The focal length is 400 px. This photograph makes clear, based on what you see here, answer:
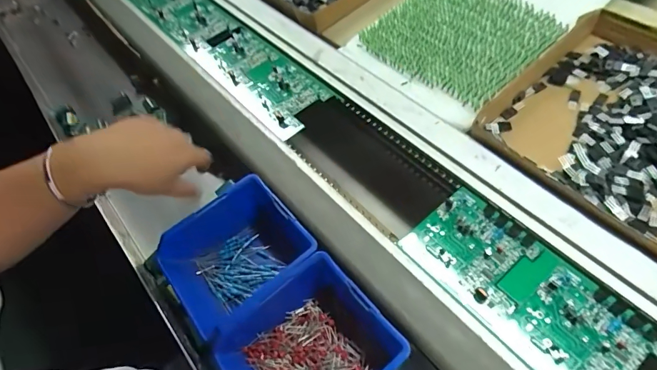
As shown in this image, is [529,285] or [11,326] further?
[11,326]

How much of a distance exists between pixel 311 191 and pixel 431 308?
0.557 feet

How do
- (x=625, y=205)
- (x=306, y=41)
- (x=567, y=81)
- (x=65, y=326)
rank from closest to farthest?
(x=625, y=205), (x=65, y=326), (x=567, y=81), (x=306, y=41)

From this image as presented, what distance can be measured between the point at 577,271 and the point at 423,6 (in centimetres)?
41.0

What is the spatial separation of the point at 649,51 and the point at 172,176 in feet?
1.778

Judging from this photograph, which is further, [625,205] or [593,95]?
[593,95]

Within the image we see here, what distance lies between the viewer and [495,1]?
1.785ft

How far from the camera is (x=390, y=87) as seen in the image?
49.8 centimetres

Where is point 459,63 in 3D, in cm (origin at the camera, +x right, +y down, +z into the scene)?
(16.5, -15.2, 50.4)

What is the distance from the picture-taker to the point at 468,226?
1.258 feet

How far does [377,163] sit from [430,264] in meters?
0.177

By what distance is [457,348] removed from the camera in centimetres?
31.1

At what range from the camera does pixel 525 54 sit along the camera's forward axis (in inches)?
19.22

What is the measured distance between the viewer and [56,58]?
770 mm

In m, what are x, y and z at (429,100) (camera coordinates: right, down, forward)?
(0.122, -0.102, 0.481)

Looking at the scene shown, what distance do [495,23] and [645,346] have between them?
0.401 meters

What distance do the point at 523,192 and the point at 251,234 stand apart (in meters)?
0.294

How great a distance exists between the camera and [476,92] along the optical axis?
0.474m

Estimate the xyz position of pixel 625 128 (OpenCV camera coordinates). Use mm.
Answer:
(302, -57, 407)

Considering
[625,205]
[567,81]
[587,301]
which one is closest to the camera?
[587,301]

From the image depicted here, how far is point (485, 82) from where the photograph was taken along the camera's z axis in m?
0.479

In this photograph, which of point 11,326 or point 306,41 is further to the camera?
point 306,41

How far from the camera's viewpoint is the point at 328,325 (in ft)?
1.263
